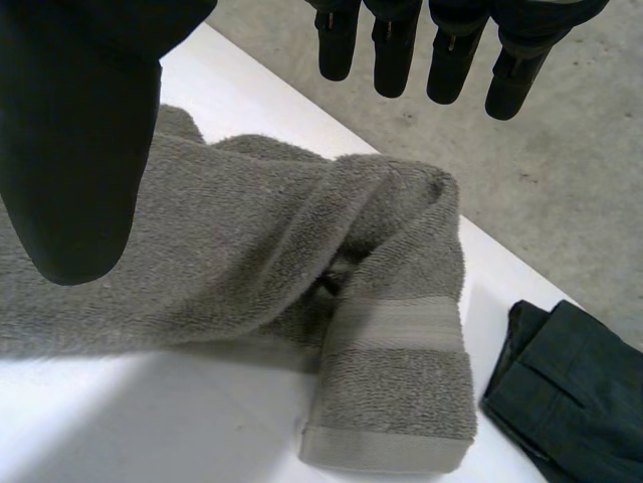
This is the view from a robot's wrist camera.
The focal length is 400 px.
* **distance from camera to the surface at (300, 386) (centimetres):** 24.3
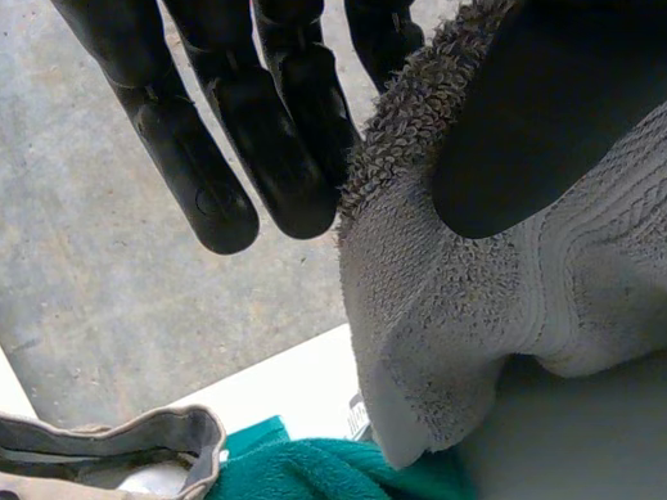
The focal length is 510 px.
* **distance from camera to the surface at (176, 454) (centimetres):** 29.5
